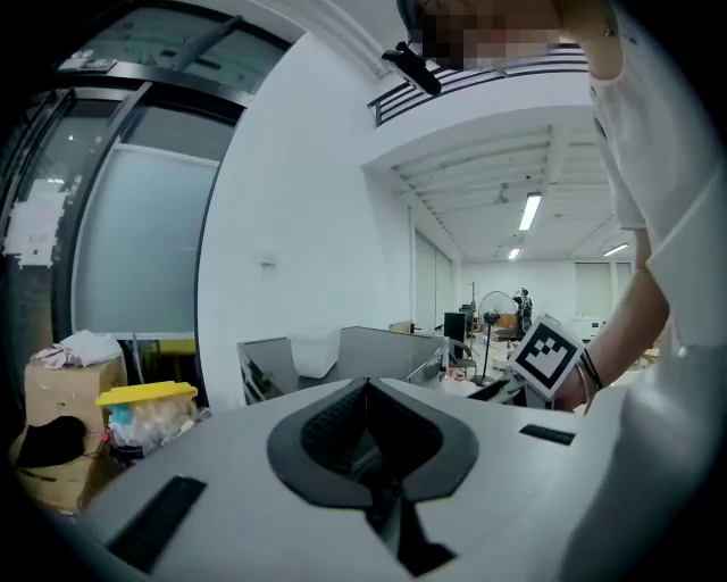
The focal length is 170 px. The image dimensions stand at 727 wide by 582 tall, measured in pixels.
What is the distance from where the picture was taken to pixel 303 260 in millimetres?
1179

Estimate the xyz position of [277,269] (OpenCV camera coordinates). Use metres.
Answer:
(-0.552, -0.145, 1.026)

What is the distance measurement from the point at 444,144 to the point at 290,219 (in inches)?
63.57

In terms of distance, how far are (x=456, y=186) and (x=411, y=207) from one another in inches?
30.23

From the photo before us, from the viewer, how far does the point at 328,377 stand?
0.34 metres

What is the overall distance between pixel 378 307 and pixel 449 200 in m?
2.29

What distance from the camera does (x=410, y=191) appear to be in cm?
231.9

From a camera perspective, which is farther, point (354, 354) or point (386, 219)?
point (386, 219)

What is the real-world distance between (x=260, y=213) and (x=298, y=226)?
27.6 centimetres

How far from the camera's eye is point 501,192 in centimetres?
176.5

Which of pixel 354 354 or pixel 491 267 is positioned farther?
pixel 491 267

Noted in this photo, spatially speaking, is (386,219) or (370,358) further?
(386,219)

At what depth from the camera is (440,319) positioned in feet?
14.07

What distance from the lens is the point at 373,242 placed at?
1.81 meters

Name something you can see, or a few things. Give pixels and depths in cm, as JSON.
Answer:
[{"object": "machine", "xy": [312, 356], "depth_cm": 31.4}]

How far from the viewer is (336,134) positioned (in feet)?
4.42

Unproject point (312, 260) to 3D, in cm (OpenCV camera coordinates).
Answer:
(-38.0, -23.7, 123.7)

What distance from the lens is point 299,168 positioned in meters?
1.09
